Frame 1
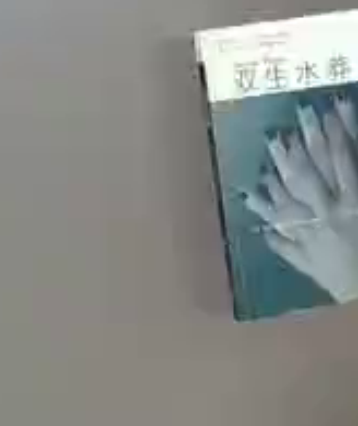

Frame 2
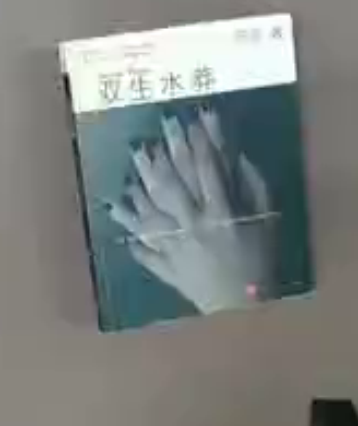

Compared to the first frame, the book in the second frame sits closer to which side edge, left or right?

Left.

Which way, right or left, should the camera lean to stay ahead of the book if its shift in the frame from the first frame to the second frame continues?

Left.

